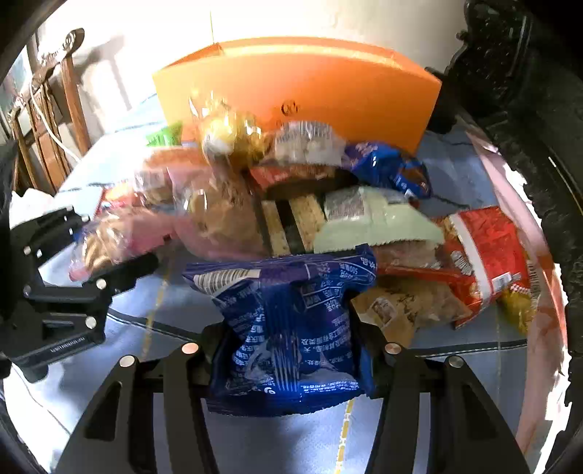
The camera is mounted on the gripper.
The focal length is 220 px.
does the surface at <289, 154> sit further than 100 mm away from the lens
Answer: Yes
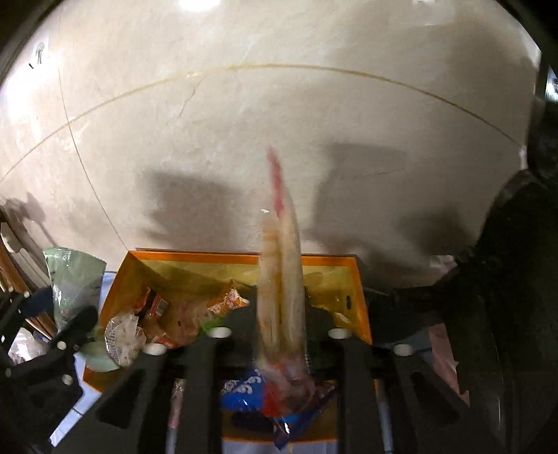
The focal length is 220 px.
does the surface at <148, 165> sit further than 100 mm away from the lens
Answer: Yes
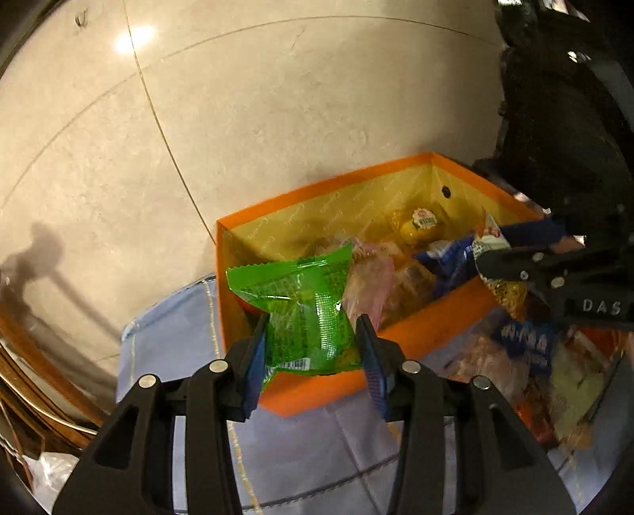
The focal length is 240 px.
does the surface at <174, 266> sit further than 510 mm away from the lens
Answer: No
